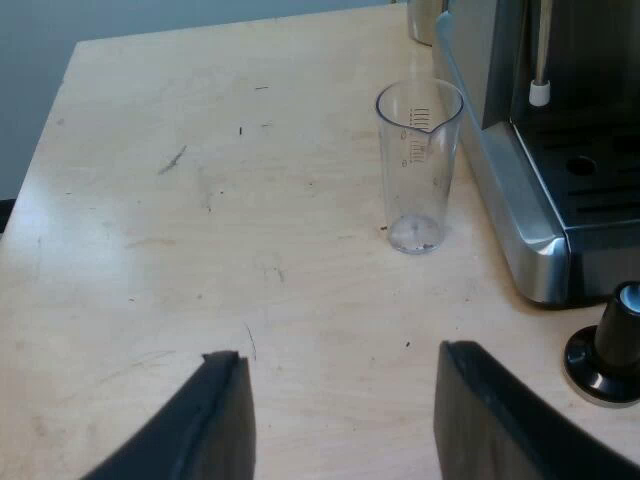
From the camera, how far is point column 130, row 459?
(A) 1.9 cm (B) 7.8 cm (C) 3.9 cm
B
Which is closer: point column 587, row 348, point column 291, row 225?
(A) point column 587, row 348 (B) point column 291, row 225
A
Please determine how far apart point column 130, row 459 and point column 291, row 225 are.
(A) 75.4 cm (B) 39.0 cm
B
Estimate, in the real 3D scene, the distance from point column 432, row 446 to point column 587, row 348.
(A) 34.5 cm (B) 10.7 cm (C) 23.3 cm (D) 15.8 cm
B
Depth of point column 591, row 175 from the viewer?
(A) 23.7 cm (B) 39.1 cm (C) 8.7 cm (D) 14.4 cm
B
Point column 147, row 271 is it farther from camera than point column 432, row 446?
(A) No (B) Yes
B
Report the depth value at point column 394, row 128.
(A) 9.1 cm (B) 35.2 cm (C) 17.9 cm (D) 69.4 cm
B
